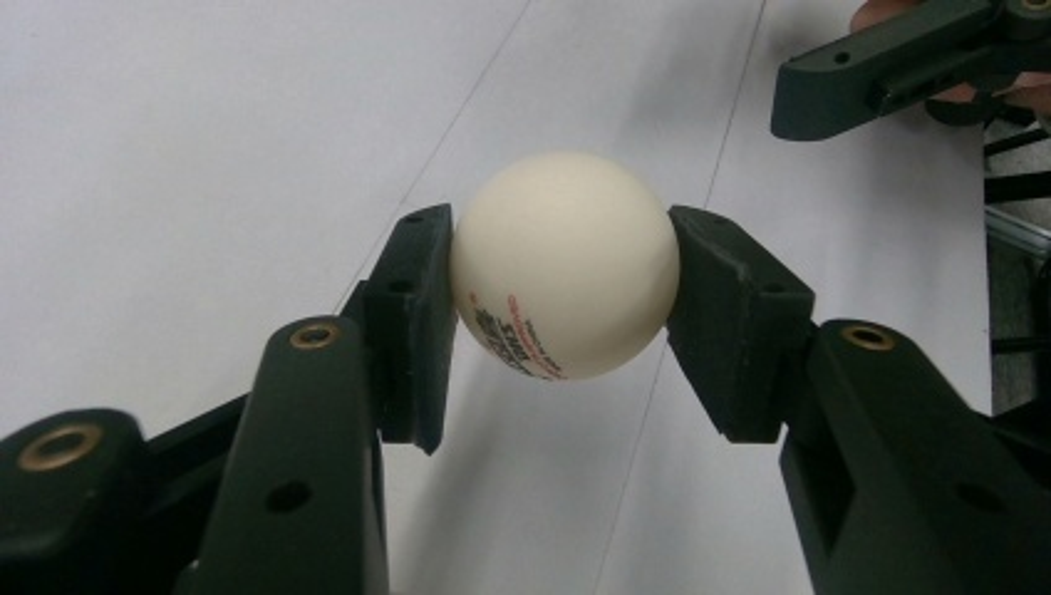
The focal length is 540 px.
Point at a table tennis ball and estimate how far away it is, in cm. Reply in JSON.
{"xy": [563, 261], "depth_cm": 7.2}
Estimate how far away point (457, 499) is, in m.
0.134
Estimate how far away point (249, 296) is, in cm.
14.7
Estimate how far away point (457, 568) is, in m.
0.127
